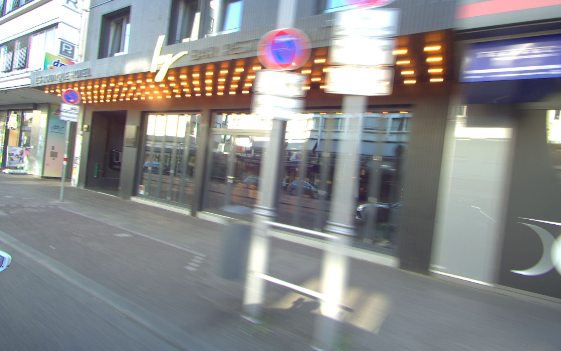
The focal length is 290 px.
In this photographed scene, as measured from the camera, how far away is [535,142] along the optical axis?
449cm

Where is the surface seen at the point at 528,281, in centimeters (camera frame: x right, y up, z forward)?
(382, -145, 446)

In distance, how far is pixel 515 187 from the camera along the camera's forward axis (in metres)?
4.63

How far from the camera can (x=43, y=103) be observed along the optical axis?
13.5 m

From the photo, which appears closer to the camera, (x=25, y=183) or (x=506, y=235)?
(x=506, y=235)

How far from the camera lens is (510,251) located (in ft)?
15.1

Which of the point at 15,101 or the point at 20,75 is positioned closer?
the point at 15,101

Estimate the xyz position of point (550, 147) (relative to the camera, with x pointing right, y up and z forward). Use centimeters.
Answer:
(413, 53, 443)

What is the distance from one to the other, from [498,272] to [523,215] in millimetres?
951

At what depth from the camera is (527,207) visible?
4.52m

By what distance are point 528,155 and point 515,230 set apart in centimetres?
115

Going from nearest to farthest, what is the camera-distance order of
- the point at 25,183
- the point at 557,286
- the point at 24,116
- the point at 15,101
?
the point at 557,286, the point at 25,183, the point at 15,101, the point at 24,116

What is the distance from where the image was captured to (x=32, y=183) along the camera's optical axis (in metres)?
12.1

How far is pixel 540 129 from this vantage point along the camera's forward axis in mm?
4498

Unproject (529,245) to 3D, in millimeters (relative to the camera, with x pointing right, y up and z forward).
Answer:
(3868, -936, 4499)

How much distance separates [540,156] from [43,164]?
18034 mm

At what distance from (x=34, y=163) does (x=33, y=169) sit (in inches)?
11.6

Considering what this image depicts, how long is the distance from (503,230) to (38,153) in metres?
17.9

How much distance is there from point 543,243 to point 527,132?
166 centimetres

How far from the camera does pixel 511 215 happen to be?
465 centimetres

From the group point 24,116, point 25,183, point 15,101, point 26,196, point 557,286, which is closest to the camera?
point 557,286

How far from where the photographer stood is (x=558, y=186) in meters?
4.36
